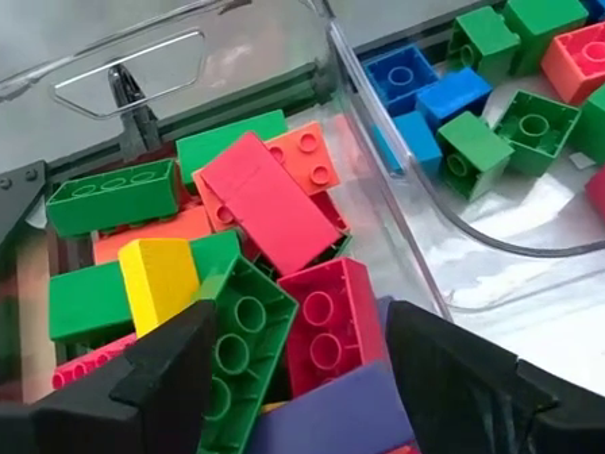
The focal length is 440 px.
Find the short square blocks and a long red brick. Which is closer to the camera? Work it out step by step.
Short square blocks: pixel (535, 133), depth: about 22.7 cm
Long red brick: pixel (272, 203), depth: about 18.6 cm
Compare the depths: 18.6 < 22.7
Closer: long red brick
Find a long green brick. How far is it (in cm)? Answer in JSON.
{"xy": [112, 197], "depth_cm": 21.7}
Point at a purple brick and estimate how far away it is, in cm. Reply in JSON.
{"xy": [332, 419], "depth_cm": 13.3}
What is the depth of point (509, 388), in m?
0.06
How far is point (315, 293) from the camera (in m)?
0.17
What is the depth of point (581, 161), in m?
0.23
